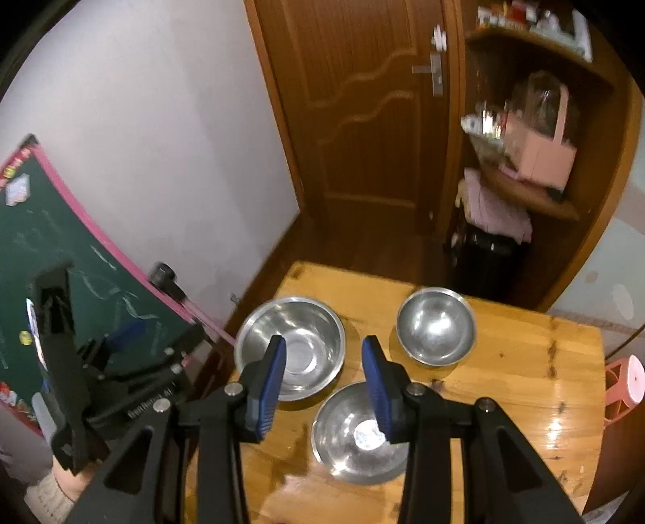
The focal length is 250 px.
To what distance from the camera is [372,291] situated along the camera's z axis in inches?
15.96

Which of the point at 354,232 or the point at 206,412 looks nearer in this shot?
the point at 206,412

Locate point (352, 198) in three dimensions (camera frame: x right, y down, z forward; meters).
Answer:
(0.172, -0.460, 1.374)

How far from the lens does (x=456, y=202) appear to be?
41.77 inches

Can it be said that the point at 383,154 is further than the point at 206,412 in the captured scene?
Yes

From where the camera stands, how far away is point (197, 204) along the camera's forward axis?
82.3cm

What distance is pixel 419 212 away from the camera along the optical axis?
126.9 centimetres

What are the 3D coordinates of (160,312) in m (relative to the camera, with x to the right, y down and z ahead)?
(-0.377, 0.081, 0.478)

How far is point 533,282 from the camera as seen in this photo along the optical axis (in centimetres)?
63.7

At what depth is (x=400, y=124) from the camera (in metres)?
0.926

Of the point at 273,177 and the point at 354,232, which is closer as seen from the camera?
the point at 273,177

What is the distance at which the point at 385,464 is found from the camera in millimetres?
199

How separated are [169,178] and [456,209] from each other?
1.284 m

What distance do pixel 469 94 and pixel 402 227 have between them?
876mm

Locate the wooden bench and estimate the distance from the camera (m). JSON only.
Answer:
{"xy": [504, 363], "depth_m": 0.280}

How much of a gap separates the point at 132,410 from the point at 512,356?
447 mm

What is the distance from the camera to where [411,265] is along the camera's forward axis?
125.1cm

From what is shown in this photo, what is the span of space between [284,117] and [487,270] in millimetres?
1207
